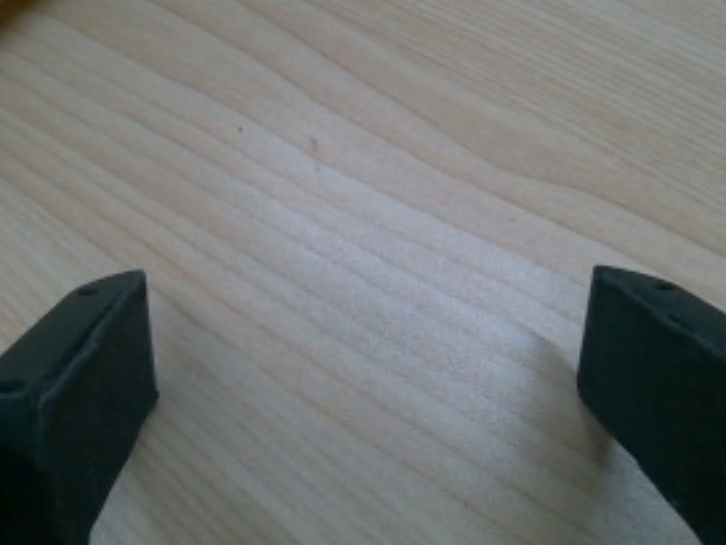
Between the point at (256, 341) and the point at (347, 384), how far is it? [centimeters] ~1.9 cm
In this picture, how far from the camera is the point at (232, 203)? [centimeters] ~12.5 cm
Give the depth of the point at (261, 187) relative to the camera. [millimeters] ~127 mm
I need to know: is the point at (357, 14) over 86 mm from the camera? yes
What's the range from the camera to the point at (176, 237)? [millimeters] ~120 mm
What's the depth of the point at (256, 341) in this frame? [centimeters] ~11.0 cm
